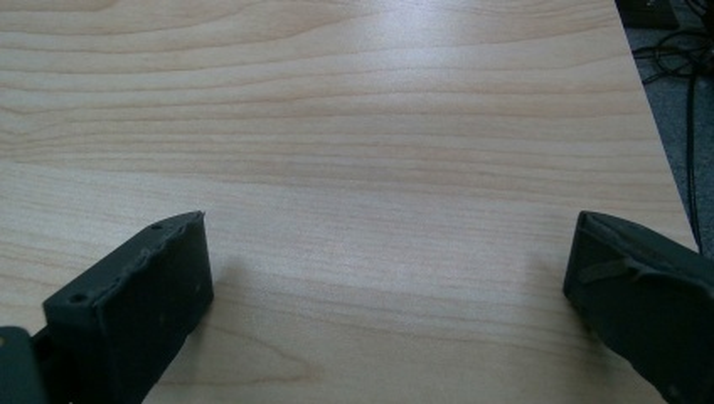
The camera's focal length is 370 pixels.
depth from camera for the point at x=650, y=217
10.5 cm
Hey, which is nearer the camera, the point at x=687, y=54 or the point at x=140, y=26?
the point at x=140, y=26
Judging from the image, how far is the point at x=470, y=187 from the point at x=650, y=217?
5.2 cm
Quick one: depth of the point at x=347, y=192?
10.9 cm
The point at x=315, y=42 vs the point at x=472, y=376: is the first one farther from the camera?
yes
